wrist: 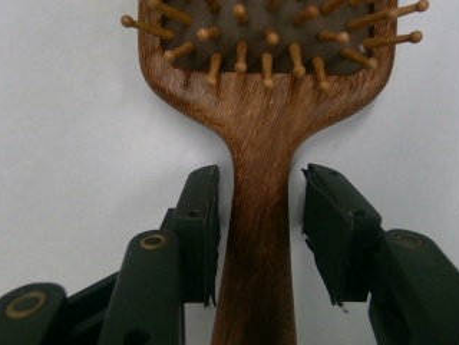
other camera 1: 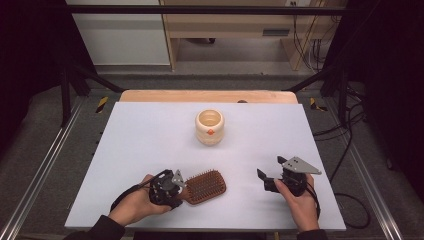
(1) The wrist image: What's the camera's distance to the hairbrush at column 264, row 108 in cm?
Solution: 8.8 centimeters
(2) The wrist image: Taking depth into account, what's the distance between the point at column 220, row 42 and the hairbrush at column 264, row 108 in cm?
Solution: 2.2 centimeters
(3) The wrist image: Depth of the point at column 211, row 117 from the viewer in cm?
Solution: 8.9 centimeters
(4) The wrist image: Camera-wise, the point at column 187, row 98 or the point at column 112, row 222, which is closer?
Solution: the point at column 187, row 98
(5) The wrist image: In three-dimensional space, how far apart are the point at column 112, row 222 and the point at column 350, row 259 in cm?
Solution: 8.1 centimeters
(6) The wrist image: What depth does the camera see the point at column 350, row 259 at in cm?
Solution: 7.1 centimeters
